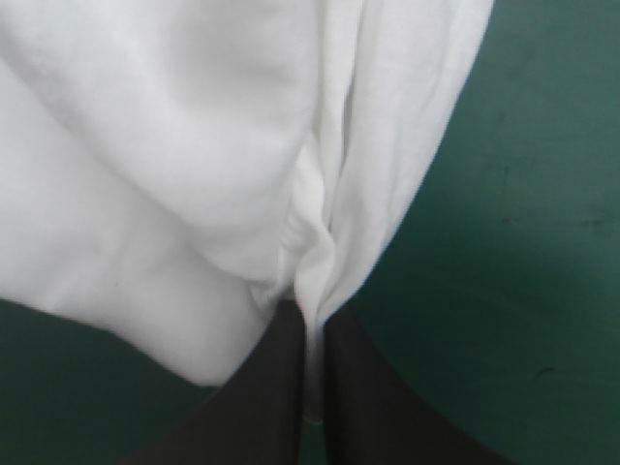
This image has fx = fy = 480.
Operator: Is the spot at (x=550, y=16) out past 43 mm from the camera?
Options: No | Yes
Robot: Yes
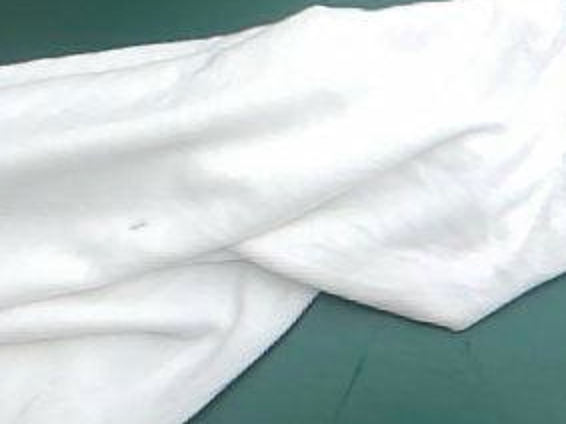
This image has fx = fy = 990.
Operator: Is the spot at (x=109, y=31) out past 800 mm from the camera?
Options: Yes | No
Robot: No
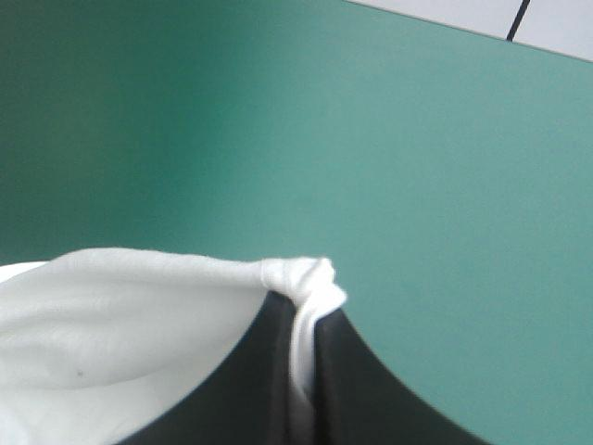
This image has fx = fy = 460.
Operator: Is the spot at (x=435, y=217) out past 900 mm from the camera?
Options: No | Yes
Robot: No
